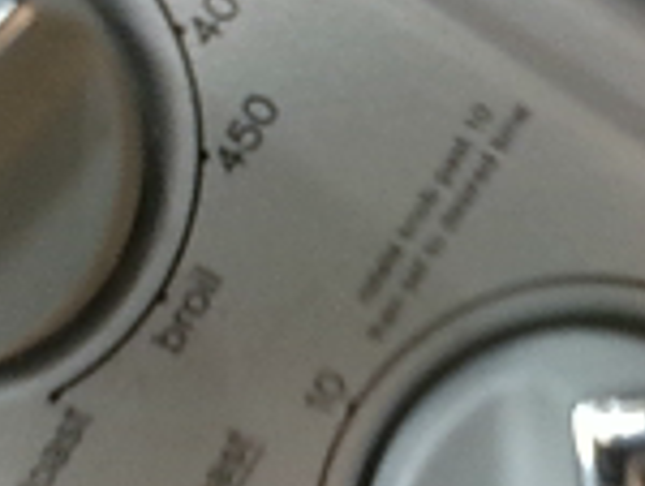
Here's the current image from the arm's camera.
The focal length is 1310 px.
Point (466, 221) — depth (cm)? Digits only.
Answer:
10.1
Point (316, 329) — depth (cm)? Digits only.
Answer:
10.2
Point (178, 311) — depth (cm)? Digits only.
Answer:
10.1
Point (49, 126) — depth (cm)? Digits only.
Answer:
9.1
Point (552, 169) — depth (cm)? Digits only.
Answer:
10.1
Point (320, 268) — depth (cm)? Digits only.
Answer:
10.1
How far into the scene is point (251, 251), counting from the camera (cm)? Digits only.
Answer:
10.0
